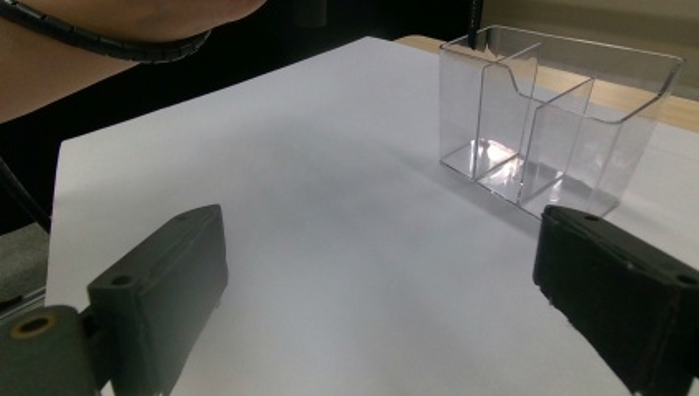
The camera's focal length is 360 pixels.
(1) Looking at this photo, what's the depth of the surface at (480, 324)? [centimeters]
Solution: 19.8 centimeters.
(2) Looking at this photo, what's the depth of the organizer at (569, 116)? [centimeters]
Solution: 19.5 centimeters.
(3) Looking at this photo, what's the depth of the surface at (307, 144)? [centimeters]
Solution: 37.4 centimeters.
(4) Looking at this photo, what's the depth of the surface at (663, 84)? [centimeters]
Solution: 19.7 centimeters.
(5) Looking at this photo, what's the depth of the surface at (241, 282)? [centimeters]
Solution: 24.6 centimeters.
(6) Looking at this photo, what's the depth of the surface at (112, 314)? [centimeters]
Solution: 5.0 centimeters.
